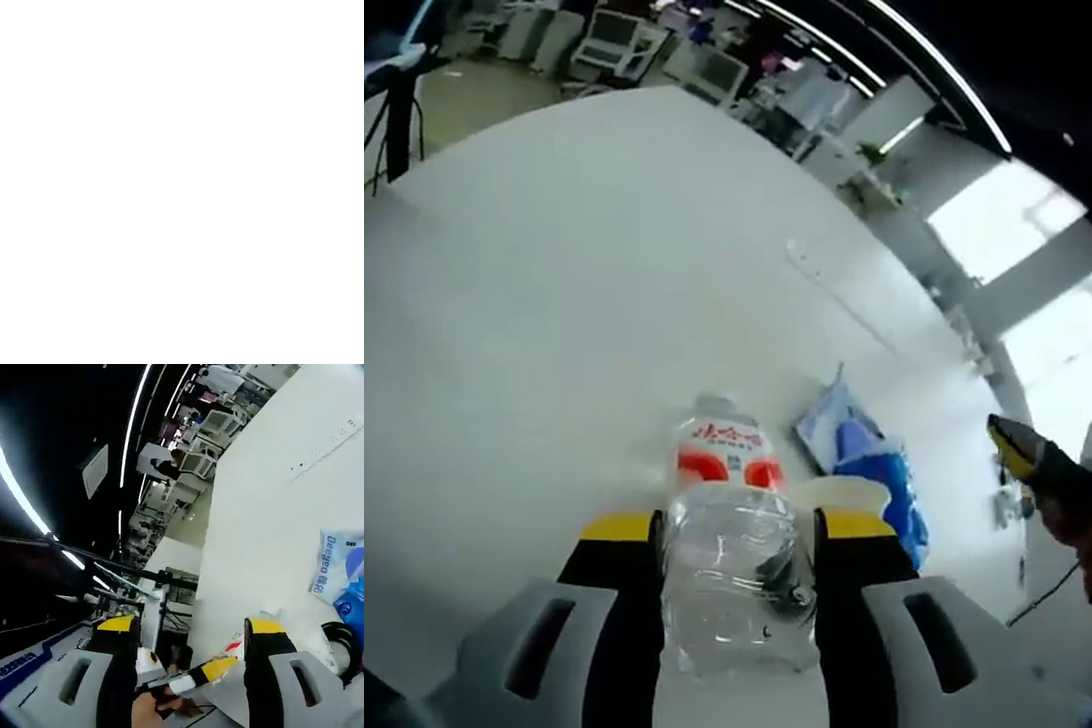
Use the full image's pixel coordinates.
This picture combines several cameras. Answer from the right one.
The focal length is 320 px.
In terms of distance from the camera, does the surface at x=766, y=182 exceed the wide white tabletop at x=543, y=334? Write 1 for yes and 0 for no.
1
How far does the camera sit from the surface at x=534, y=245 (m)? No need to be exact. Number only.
0.21
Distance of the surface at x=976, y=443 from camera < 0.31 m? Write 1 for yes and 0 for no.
0
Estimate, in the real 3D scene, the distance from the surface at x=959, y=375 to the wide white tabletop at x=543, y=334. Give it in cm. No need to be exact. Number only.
106
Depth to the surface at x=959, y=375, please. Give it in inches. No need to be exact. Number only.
32
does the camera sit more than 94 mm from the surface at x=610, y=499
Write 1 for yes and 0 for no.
1
